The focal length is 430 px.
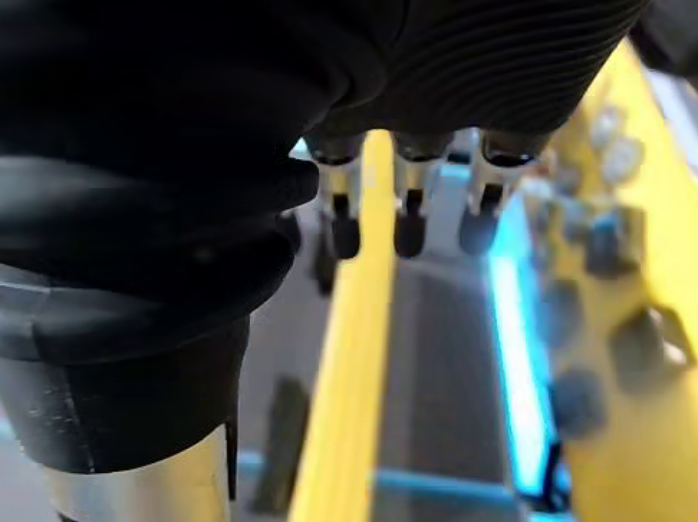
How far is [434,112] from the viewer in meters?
0.085

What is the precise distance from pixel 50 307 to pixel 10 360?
1.2 centimetres

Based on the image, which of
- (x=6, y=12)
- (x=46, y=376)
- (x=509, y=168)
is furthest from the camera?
(x=509, y=168)

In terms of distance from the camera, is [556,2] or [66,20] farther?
[556,2]

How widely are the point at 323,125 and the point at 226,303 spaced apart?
0.155 ft

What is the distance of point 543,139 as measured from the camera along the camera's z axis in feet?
0.352

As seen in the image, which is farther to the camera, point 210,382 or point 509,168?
point 509,168

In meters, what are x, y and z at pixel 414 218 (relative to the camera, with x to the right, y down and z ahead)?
(0.025, -0.015, 0.163)

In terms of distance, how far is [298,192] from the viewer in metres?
0.069

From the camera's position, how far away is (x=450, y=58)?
0.074 m

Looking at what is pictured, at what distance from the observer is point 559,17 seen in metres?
0.068

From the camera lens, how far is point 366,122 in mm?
89

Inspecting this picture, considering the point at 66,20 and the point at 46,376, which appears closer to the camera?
the point at 66,20

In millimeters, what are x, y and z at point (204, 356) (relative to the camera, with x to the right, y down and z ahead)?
(-25, 17, 73)

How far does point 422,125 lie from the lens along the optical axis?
0.088 meters

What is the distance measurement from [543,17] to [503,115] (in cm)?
2.1

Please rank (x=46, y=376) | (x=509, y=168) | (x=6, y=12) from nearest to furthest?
(x=6, y=12), (x=46, y=376), (x=509, y=168)

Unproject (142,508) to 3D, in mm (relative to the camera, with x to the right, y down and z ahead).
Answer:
(-41, 49, 82)

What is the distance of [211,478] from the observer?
8.8 cm

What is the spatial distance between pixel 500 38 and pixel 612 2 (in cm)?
1.6

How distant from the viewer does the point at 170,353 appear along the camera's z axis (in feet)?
0.225
